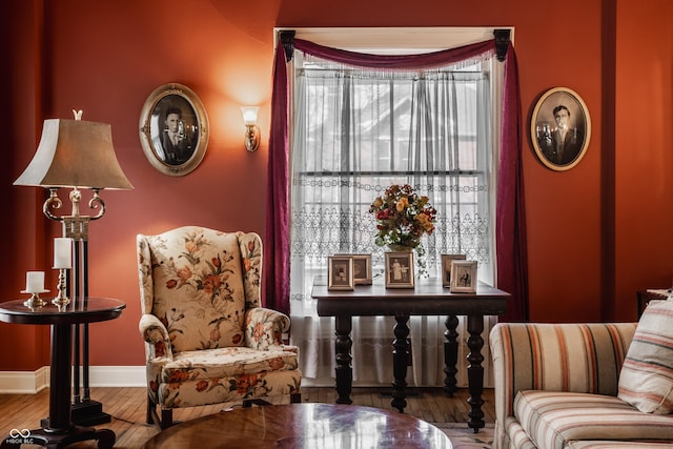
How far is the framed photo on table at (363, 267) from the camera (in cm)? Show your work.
Edge pixels: (361, 254), (363, 285)
Actual span ≈ 18.9 cm
Span in pixels = √((363 − 361)² + (285 − 254)²) = 31 px
Focal length ≈ 690 px
Distance from the camera = focal length × actual span ÷ span in pixels = 690 × 18.9 ÷ 31 = 420.7 cm
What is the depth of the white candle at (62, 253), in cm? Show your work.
Edge pixels: (63, 237), (62, 269)
Actual span ≈ 16.5 cm
Span in pixels = √((63 − 62)² + (269 − 237)²) = 32 px
Distance from the camera = focal length × actual span ÷ span in pixels = 690 × 16.5 ÷ 32 = 355.8 cm
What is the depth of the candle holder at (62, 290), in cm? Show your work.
Edge pixels: (67, 269), (59, 308)
Actual span ≈ 20.6 cm
Span in pixels = √((67 − 59)² + (308 − 269)²) = 40 px
Distance from the camera = focal length × actual span ÷ span in pixels = 690 × 20.6 ÷ 40 = 355.4 cm
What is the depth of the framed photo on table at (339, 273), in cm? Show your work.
Edge pixels: (341, 255), (341, 291)
Actual span ≈ 20.1 cm
Span in pixels = 291 − 255 = 36 px
Distance from the camera = focal length × actual span ÷ span in pixels = 690 × 20.1 ÷ 36 = 385.3 cm
